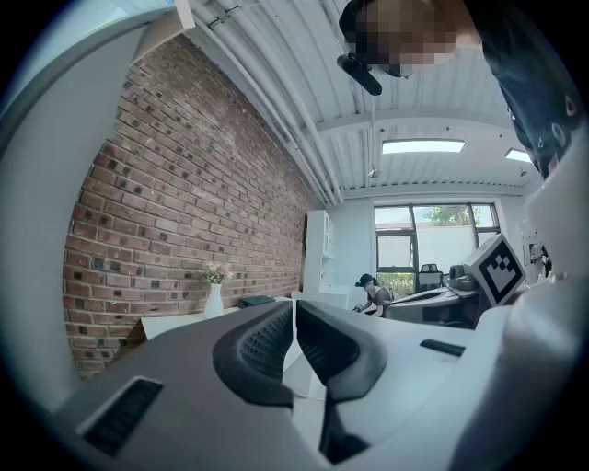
The depth of point <321, 169> is 2.11 meters.
From the viewpoint of this photo, point <164, 259> is 0.55 meters away.
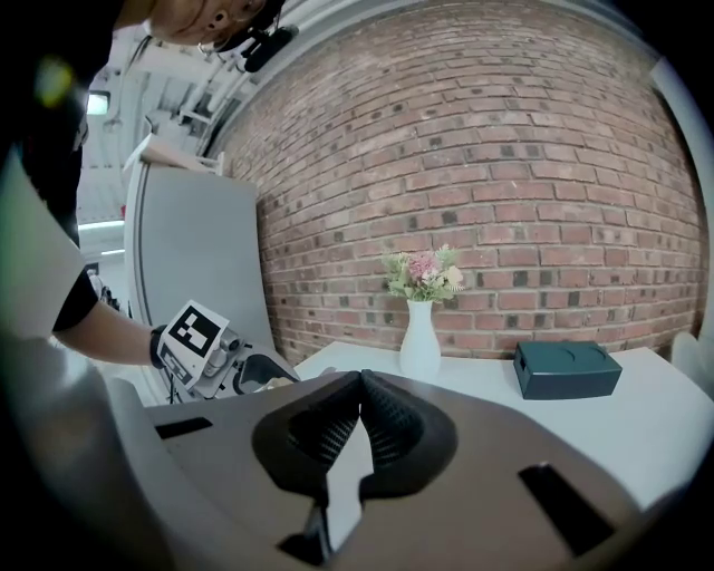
The depth of point <464, 323> is 0.45 meters.
From the viewpoint of this photo, point <254, 233> is 0.73 meters away.
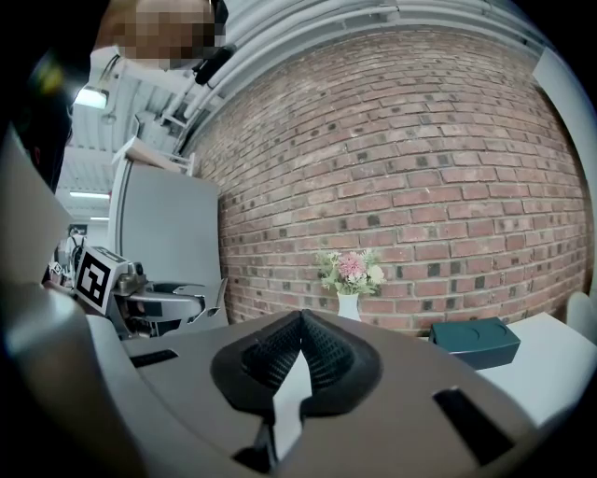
The depth of point <296, 137> is 0.60 meters.
From the viewpoint of this photo, point <357, 149> is 0.47 meters away.
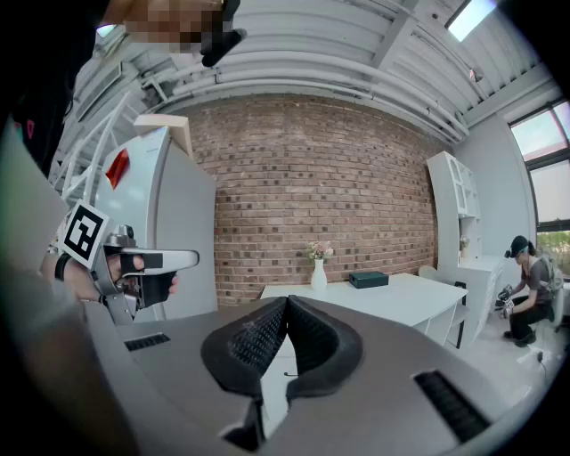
The depth of point <249, 321> is 0.07 meters.
From the viewpoint of this photo, point <301, 310> is 0.09 meters away.
